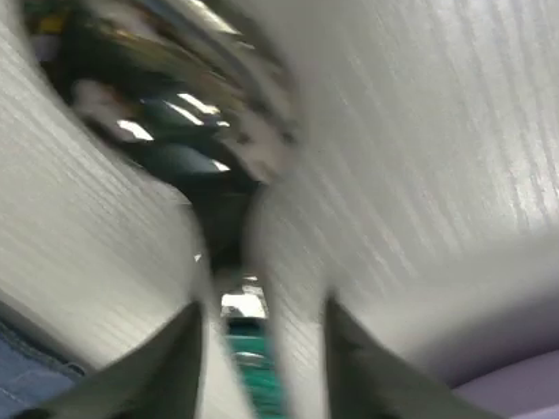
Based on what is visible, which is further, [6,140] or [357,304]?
[357,304]

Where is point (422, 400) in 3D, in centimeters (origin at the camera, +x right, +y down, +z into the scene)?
(2.2, 3.0, 8.1)

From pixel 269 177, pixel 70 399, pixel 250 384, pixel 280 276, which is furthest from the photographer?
pixel 250 384

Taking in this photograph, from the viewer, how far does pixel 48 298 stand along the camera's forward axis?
138mm

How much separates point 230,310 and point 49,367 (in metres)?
0.063

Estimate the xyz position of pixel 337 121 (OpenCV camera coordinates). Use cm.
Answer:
(1.1, -1.7, 10.3)

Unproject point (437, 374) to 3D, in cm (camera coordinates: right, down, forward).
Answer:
(5.1, 5.3, 16.8)

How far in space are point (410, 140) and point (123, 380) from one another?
7.0 cm

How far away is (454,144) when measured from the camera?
108mm

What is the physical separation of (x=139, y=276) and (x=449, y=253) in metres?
0.077

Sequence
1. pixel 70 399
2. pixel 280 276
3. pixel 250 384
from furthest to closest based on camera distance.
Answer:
1. pixel 250 384
2. pixel 280 276
3. pixel 70 399

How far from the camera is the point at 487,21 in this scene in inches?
3.58

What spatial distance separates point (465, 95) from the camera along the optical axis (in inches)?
3.95

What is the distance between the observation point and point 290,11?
0.292ft

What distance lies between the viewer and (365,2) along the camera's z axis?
0.088 m

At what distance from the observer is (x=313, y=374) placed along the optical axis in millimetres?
167

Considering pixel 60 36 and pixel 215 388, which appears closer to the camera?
pixel 60 36

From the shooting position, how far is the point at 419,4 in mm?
89

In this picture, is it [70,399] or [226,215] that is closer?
[70,399]

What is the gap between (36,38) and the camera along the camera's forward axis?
8.6cm

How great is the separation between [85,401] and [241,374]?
0.083 m

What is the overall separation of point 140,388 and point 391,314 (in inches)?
3.20

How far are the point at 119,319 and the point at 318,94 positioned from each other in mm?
86
